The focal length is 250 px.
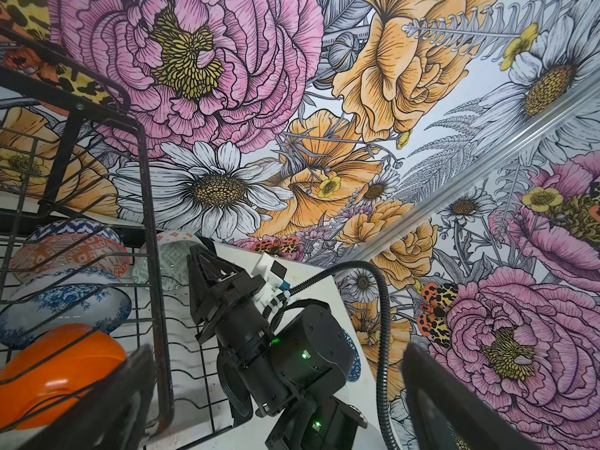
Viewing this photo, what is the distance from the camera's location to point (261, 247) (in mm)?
699

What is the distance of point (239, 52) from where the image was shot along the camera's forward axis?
33.3 cm

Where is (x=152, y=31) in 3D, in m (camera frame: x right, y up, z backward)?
(-0.177, 0.216, -0.283)

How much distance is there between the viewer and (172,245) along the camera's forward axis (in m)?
0.426

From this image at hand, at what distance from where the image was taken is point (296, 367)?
241 millimetres

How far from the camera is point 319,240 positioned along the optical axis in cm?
77.7

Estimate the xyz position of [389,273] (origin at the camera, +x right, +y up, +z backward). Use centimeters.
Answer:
(28.5, -14.4, -84.2)

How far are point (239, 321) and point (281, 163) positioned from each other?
1.001ft

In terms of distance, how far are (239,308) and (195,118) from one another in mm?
275

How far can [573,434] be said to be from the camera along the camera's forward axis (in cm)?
53.6

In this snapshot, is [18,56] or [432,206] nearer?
[18,56]

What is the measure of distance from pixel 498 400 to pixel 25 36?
99.8 cm

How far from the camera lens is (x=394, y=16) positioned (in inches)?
14.64

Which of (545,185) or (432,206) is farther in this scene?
(432,206)

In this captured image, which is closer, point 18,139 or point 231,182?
point 18,139

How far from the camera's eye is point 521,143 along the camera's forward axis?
2.193 ft

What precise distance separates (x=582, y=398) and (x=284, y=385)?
2.108 feet
